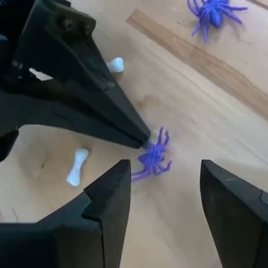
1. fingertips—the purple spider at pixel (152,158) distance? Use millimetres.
about 29 mm
